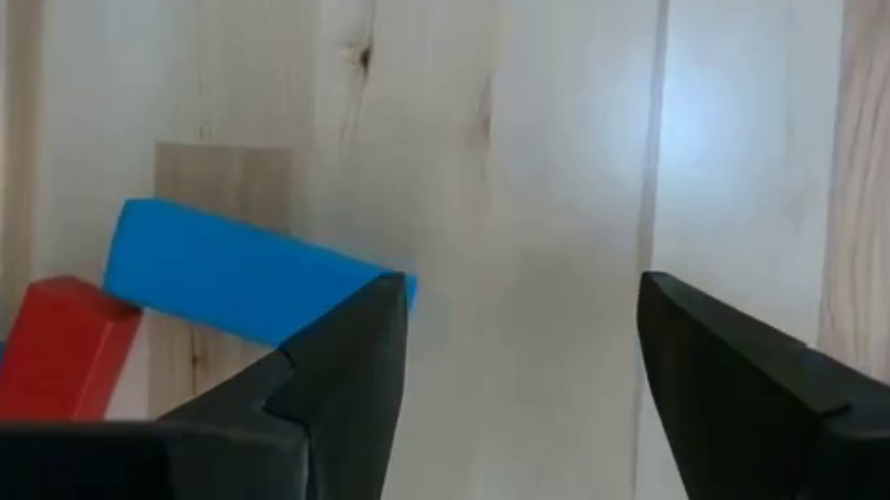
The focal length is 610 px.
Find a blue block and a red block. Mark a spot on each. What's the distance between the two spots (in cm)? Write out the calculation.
Blue block: pixel (239, 278), depth ~ 14.8 cm
Red block: pixel (51, 355), depth ~ 15.1 cm
Offset across the image ~ 5.3 cm
Depth offset = 15.1 - 14.8 = 0.3 cm
Distance = sqrt(offset across the image**2 + depth offset**2) = sqrt(5.3**2 + 0.3**2) = 5.3 cm
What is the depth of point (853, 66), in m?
0.15
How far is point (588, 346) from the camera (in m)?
0.16
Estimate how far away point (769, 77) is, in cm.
15.3
